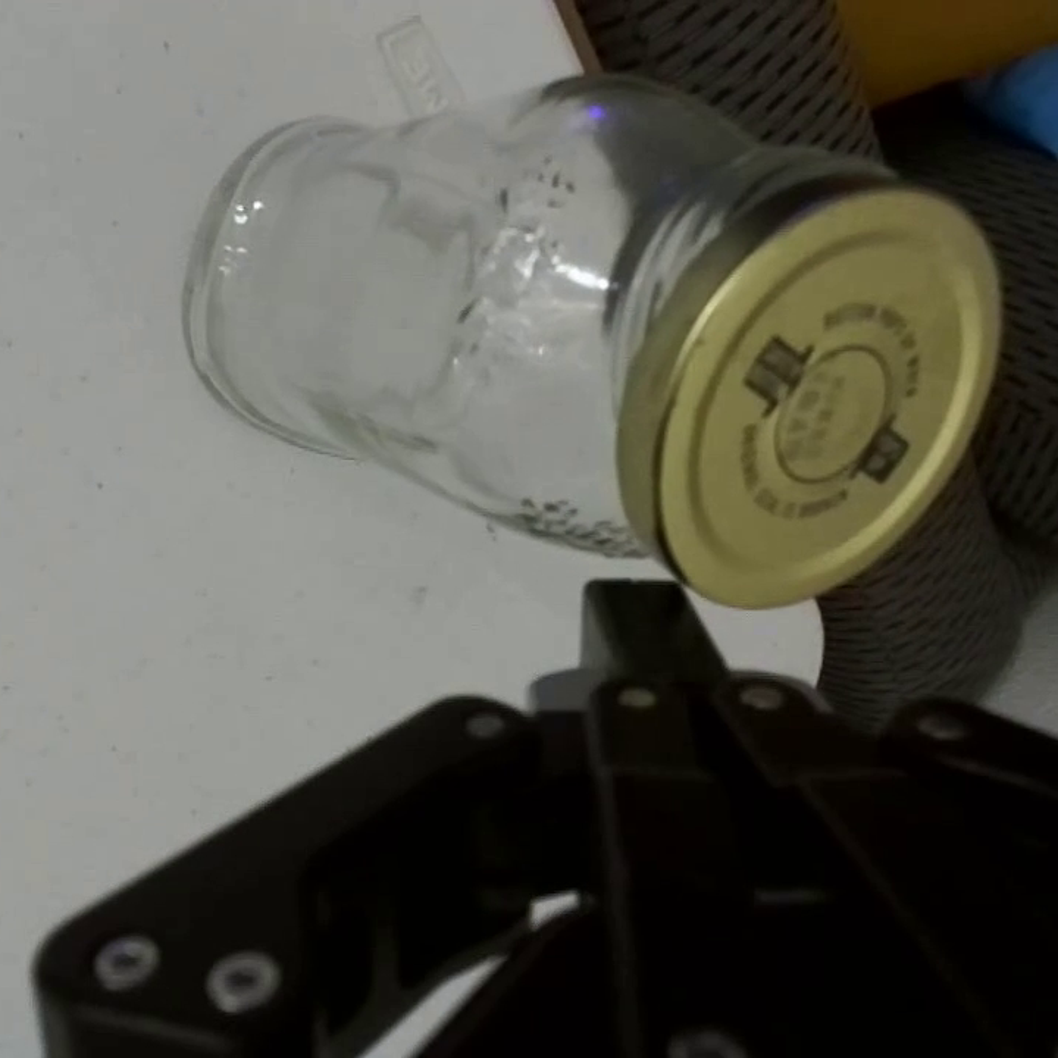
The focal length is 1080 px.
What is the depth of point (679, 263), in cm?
15.0
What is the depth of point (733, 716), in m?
0.125
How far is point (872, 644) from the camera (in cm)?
63.3
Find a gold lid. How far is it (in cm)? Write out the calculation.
Position in the image: (817, 357)
Edges: (671, 567), (949, 201)
Size in pixels = √((949 − 671)² + (567 − 201)²) = 460 px
Physical size ≈ 6.4 cm
Depth = focal length × physical size / size in pixels = 1080 × 6.4 / 460 = 15.0 cm
